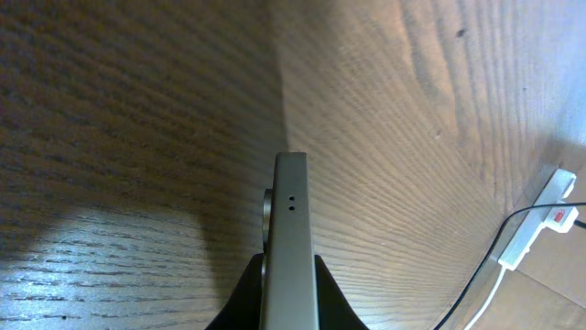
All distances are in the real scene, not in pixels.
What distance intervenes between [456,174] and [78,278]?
0.23 meters

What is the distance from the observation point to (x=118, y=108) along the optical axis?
70 mm

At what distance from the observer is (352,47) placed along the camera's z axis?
10.7cm

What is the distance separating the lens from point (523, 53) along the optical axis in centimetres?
21.1

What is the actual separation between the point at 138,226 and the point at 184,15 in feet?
0.19

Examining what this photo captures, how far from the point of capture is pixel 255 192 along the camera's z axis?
0.11 m

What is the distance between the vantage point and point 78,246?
0.08 meters

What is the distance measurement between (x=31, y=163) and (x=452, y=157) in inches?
8.75

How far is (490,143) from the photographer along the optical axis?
24.8 centimetres

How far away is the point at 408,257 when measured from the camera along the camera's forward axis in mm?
237

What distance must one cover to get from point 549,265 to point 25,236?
116.1 centimetres

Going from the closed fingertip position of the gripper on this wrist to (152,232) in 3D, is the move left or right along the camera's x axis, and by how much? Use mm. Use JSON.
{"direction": "left", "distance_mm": 42}

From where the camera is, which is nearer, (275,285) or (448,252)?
(275,285)

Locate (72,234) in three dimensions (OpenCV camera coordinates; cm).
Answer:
(-5.6, 1.7, 7.5)

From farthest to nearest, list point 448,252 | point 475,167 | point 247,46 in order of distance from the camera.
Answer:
1. point 448,252
2. point 475,167
3. point 247,46

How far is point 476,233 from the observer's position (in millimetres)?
353

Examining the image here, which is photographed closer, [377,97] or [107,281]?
[107,281]

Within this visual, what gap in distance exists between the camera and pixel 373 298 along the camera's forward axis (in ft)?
0.74

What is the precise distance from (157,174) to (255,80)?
0.127 feet

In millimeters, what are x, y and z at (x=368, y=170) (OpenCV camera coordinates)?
(37, 3, 148)

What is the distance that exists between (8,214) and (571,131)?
0.66 meters

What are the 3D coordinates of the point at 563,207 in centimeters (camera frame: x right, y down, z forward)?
(47.0, 7.4, 51.5)

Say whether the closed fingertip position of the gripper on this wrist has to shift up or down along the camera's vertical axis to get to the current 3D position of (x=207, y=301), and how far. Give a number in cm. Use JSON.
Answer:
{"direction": "down", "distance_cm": 1.9}

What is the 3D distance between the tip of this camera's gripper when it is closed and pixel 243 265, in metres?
0.03

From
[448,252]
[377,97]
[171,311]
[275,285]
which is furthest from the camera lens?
[448,252]

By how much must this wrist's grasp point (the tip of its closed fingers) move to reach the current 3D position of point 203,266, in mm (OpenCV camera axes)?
(-32, 2, 11)

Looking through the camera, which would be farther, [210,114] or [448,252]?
[448,252]
